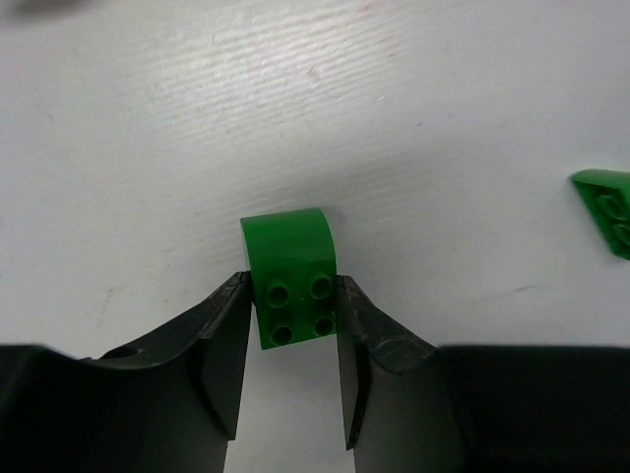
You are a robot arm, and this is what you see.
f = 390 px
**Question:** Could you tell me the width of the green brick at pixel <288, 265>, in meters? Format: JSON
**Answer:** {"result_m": 0.030}

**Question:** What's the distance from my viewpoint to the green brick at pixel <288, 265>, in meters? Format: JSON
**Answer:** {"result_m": 0.139}

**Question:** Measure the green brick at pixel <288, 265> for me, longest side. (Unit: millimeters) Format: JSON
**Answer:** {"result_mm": 50}

